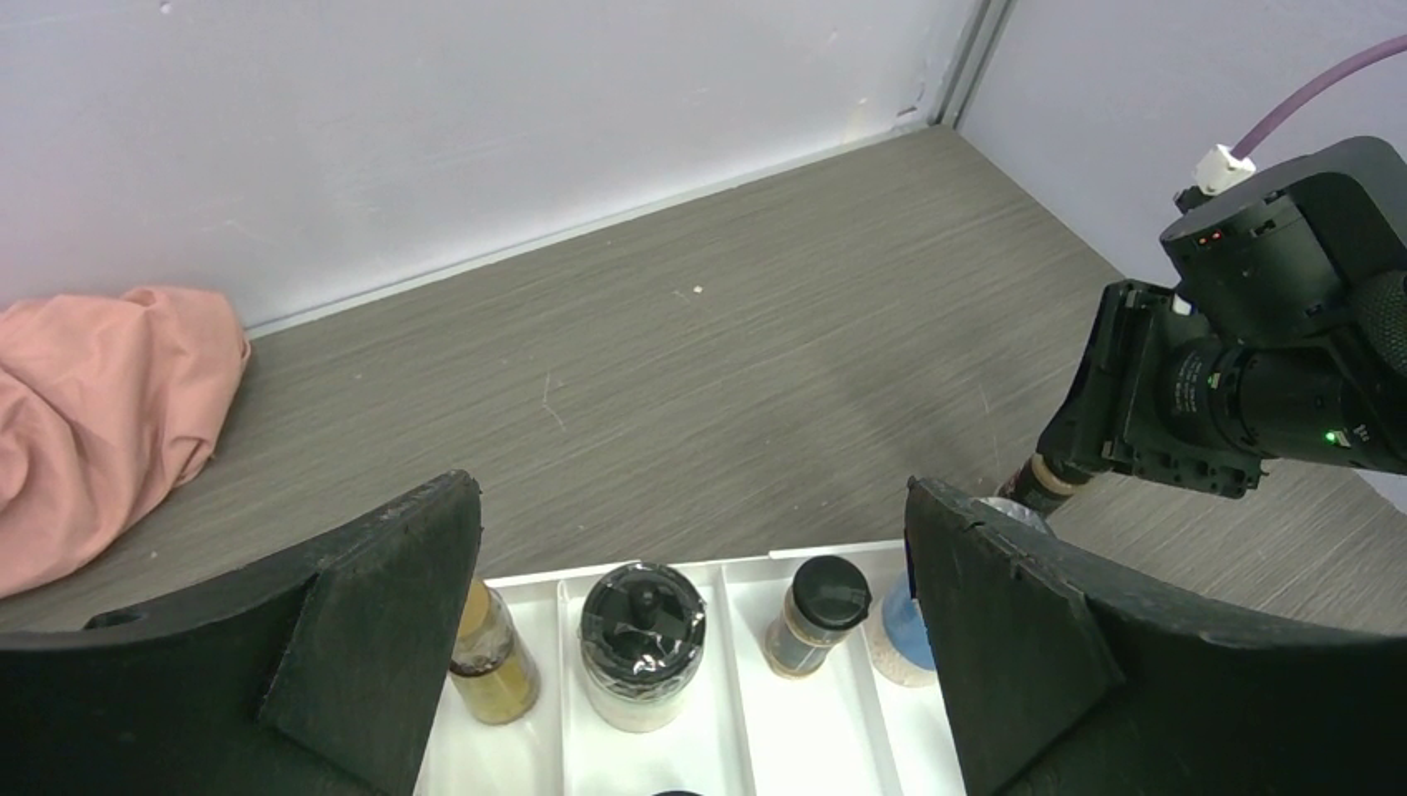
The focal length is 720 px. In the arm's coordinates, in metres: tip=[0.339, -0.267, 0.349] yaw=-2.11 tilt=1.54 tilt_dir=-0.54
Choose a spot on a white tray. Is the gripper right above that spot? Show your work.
White tray: pixel (828, 733)
Going straight down, the gripper lands at: (642, 789)
Offset right in the image ≈ 0.111 m
Offset up in the image ≈ 0.031 m
Image right, in the arm's axes = (cos(yaw), sin(yaw)) = (cos(-2.11), sin(-2.11)) = (-0.513, -0.858)
Image up, in the arm's axes = (-sin(yaw), cos(yaw)) = (0.858, -0.513)
Move = offset right × image right + offset up × image up = 0.111 × (-0.513, -0.858) + 0.031 × (0.858, -0.513) = (-0.030, -0.111) m
New position = tip + move = (0.339, -0.267) + (-0.030, -0.111) = (0.309, -0.378) m
Length of the move = √((-0.030)² + (-0.111)²) = 0.115 m
Lined up (within 0.02 m)? 0.115 ≥ 0.02, so no
